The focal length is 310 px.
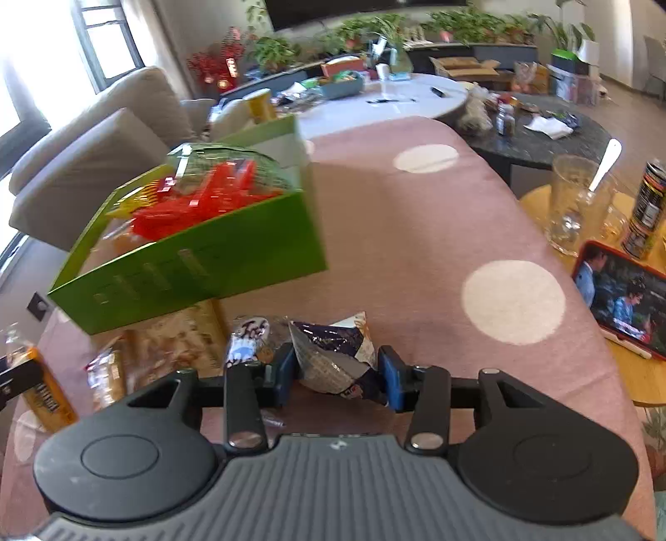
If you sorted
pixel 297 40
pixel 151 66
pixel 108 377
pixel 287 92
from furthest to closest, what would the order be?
1. pixel 297 40
2. pixel 287 92
3. pixel 151 66
4. pixel 108 377

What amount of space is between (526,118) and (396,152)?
75.0 cm

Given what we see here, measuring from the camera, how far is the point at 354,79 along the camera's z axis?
865 mm

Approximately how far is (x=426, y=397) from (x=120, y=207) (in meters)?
0.360

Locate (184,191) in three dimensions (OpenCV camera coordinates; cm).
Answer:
(-12.5, -7.1, 22.7)

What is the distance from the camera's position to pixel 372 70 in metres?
1.020

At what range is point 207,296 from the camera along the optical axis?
22.9cm

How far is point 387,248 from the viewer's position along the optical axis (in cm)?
22.7

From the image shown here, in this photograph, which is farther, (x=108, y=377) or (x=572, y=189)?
(x=572, y=189)

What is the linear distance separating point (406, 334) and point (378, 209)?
0.126 meters

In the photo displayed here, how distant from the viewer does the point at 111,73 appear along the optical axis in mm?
1278

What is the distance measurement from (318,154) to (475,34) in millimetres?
2387

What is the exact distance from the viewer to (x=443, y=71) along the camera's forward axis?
1.650m

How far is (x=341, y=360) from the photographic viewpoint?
11.9 centimetres

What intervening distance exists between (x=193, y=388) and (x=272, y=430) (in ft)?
0.296

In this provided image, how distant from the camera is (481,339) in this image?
0.521ft

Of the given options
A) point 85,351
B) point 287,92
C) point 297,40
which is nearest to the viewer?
point 85,351

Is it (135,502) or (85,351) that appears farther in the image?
(85,351)

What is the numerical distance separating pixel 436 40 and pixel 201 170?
248.7 centimetres

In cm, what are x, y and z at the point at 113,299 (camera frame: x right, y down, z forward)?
(-19.2, 1.9, 21.6)

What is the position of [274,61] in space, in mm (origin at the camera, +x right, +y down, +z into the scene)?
(-443, -1556, 1804)

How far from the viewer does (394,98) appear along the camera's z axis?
0.794 metres

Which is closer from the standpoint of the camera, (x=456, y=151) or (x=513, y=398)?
(x=513, y=398)
